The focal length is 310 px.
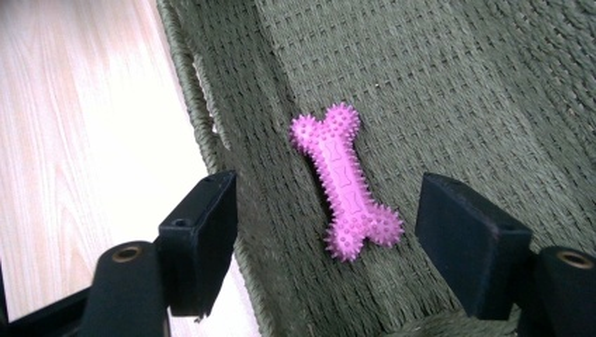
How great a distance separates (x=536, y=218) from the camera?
23.0cm

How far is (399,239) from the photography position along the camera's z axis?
0.778 ft

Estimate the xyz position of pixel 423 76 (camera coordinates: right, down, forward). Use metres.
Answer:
(0.110, -0.080, 0.266)

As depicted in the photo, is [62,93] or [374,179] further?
[62,93]

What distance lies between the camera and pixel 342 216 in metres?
0.220

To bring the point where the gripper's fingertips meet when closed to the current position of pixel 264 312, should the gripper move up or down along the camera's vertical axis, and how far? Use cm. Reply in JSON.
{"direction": "down", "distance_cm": 5.5}

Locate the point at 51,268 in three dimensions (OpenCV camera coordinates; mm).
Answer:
(-219, 90, 269)

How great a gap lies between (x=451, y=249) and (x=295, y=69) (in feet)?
0.765

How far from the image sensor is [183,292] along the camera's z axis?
0.071 meters

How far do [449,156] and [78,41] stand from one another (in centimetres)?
38.5

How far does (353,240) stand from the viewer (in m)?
0.213

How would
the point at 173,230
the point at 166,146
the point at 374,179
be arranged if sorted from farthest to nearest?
the point at 166,146, the point at 374,179, the point at 173,230

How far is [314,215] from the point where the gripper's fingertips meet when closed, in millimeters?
141

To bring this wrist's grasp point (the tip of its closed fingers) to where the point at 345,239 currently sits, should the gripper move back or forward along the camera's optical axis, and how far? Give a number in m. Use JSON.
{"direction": "forward", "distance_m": 0.101}

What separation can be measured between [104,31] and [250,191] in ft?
0.832

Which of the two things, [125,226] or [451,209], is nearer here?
[451,209]

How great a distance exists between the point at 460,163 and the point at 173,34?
22.5 centimetres

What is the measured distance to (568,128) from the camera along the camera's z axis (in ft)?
0.793

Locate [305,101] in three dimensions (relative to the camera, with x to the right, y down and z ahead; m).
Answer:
(0.007, -0.059, 0.272)

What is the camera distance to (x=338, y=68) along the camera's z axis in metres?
0.277

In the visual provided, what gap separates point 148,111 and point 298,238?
0.618ft

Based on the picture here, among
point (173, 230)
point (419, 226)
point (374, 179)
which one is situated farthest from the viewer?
point (374, 179)

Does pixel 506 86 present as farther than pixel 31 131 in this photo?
No

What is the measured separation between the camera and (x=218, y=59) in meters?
0.292

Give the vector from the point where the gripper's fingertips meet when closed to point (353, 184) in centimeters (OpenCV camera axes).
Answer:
(3.2, 0.5, 11.1)

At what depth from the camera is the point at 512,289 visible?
0.069 metres

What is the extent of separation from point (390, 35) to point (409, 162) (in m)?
0.120
